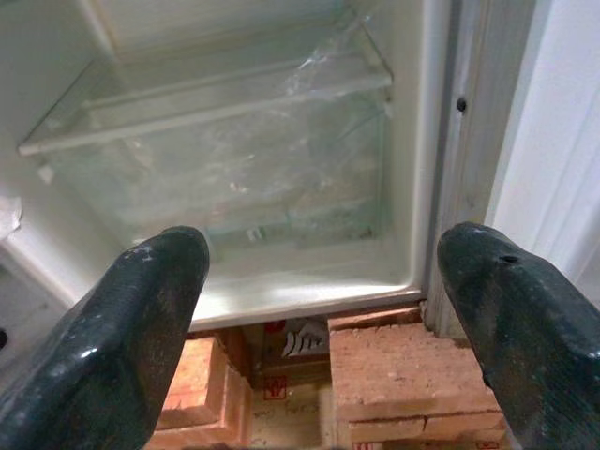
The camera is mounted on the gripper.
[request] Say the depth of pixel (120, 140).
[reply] 40.0 cm
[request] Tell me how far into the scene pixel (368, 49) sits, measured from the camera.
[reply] 38.6 cm
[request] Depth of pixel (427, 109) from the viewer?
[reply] 27.7 cm
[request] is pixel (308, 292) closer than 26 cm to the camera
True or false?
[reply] false
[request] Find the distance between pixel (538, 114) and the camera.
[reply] 21.6 cm
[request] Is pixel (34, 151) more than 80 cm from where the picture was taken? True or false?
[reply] false
